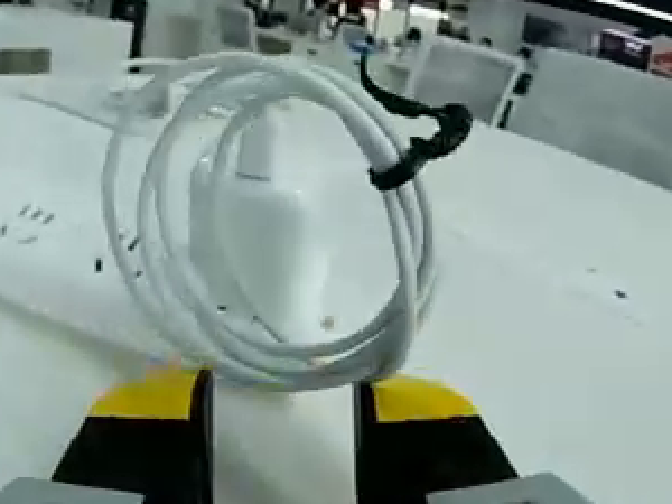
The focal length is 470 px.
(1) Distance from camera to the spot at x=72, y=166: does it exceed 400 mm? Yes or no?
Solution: No.
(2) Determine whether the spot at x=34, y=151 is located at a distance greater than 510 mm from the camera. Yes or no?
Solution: No.
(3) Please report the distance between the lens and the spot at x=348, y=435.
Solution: 145 mm.
